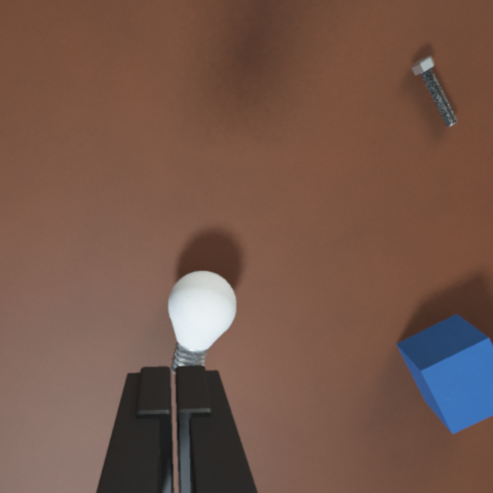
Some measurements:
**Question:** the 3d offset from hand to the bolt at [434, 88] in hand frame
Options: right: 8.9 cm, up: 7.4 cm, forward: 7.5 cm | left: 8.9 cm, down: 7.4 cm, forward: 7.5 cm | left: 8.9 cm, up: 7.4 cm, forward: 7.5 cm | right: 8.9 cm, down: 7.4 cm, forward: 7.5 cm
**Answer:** right: 8.9 cm, up: 7.4 cm, forward: 7.5 cm

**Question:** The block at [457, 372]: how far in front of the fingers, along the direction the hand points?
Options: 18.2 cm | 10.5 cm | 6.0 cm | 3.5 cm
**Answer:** 6.0 cm

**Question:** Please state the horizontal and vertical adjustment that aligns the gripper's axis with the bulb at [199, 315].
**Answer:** right: 0.9 cm, up: 0.0 cm

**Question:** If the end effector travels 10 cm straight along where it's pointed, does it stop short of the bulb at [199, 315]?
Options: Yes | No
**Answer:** No

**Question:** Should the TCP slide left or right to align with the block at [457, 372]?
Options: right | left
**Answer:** right

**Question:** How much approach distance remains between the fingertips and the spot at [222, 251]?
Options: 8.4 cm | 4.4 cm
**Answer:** 8.4 cm

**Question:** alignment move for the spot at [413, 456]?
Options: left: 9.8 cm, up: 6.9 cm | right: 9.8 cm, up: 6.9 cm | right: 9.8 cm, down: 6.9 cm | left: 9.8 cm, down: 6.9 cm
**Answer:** right: 9.8 cm, down: 6.9 cm

